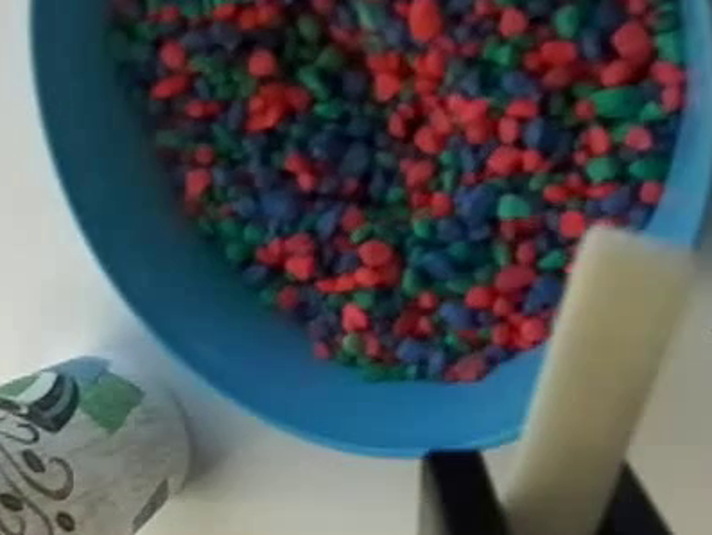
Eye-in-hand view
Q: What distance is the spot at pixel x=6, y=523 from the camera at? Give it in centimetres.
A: 36.5 centimetres
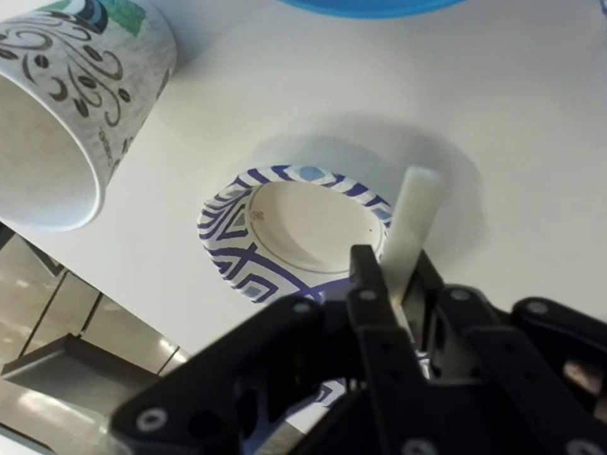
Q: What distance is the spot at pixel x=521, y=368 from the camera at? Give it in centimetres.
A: 9.1 centimetres
